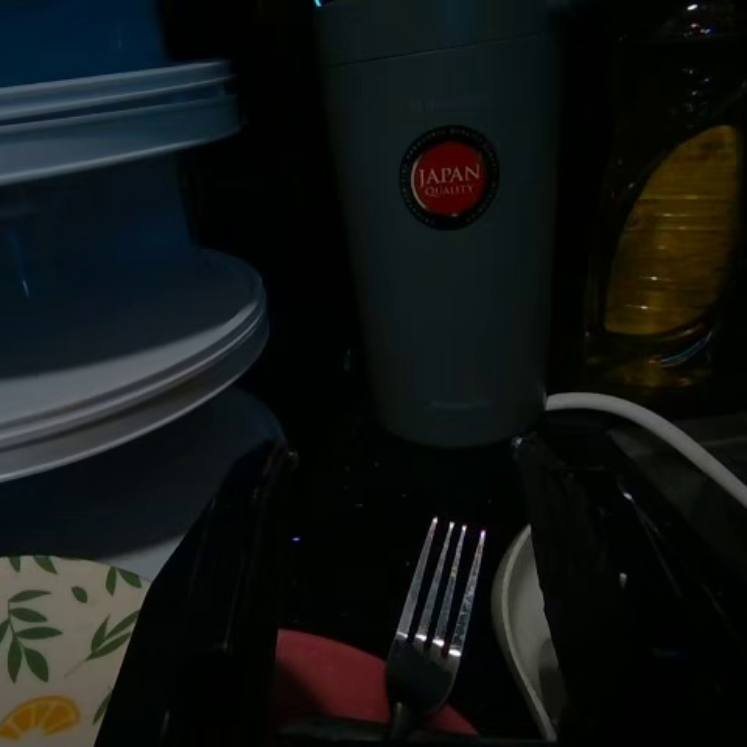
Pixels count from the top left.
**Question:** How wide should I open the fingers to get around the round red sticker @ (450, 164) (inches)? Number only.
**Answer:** 1.7

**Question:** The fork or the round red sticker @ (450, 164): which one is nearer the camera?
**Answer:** fork

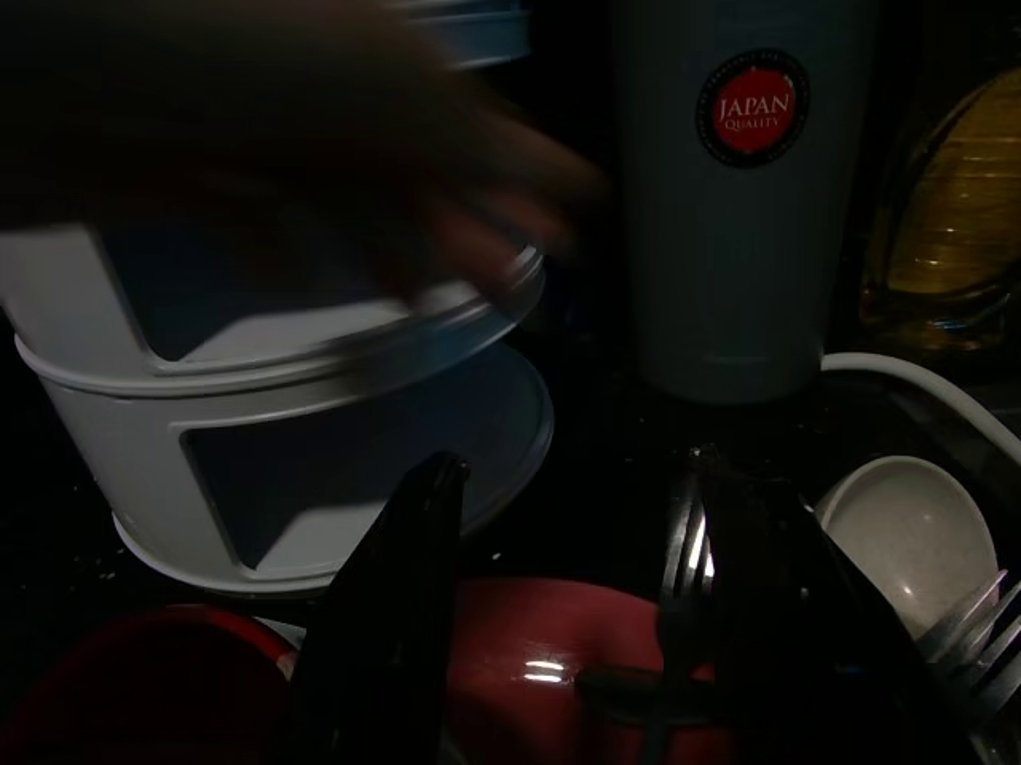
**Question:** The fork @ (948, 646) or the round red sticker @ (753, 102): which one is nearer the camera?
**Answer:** fork

